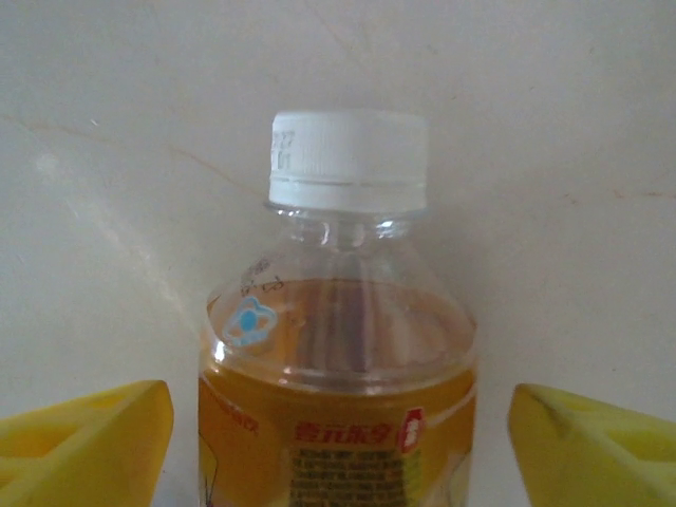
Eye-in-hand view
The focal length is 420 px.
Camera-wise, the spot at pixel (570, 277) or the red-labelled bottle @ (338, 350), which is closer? the red-labelled bottle @ (338, 350)
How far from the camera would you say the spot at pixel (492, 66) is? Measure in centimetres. 10.3 cm
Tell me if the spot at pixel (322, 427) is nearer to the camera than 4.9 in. yes
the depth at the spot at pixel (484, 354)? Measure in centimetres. 12.4 cm
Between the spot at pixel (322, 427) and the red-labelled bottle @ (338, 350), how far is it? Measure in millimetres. 13 mm
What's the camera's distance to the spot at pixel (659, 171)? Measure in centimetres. 11.0 cm
